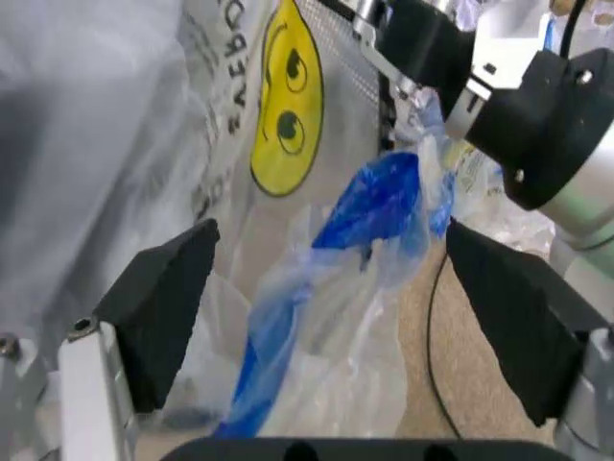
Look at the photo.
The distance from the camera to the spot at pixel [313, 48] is twenty-two centimetres.
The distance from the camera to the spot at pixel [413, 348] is fifty-nine centimetres.
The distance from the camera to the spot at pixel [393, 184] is eighteen centimetres.
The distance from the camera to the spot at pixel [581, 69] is sixteen centimetres.
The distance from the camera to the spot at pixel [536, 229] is seventy-two centimetres.
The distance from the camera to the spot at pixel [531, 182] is seventeen centimetres.
